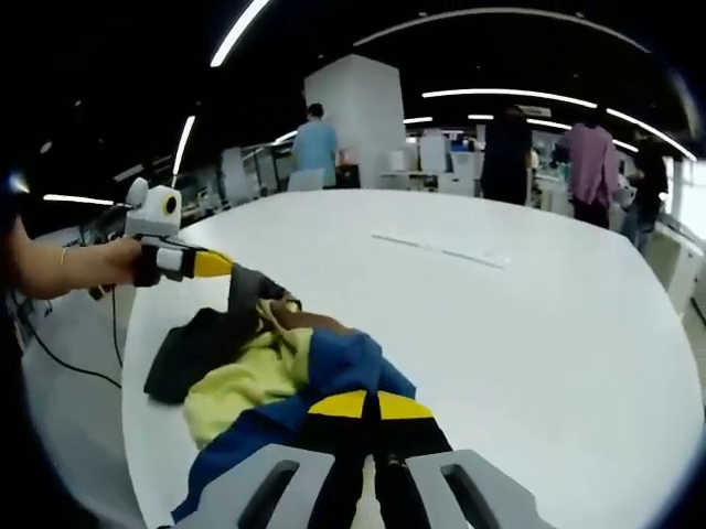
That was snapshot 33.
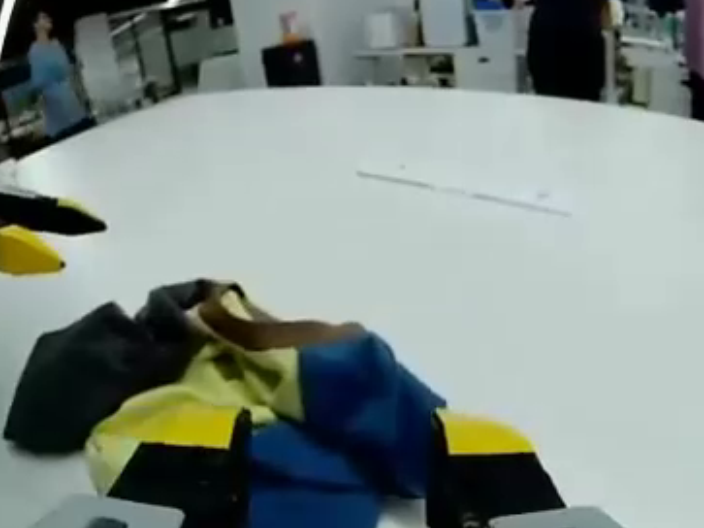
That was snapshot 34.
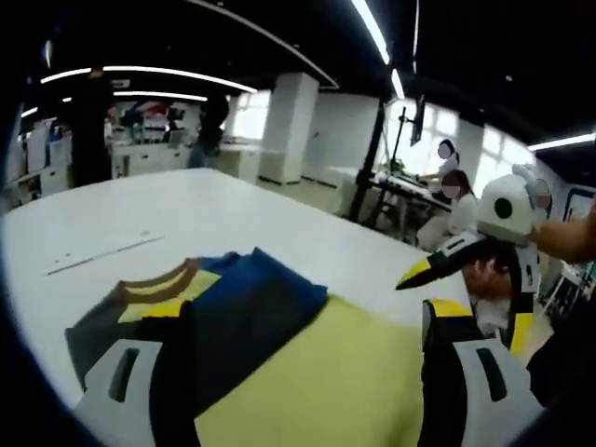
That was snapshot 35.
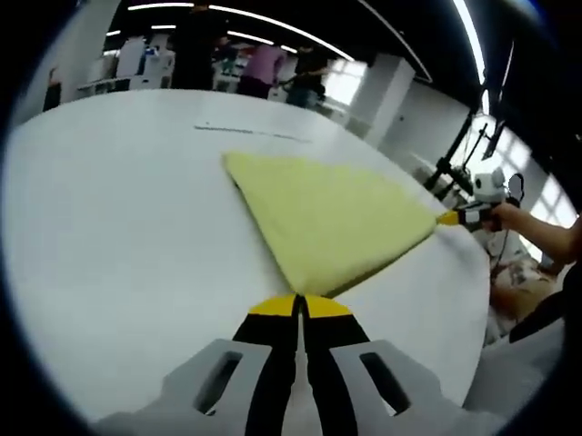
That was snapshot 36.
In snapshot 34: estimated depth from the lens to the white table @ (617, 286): 11 inches
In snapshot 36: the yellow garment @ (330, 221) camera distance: 8 inches
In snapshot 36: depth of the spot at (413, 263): 8 inches
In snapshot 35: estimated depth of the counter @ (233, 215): 18 inches
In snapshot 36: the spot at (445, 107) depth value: 119 inches
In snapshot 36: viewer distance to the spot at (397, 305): 6 inches
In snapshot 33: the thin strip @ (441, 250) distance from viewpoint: 16 inches
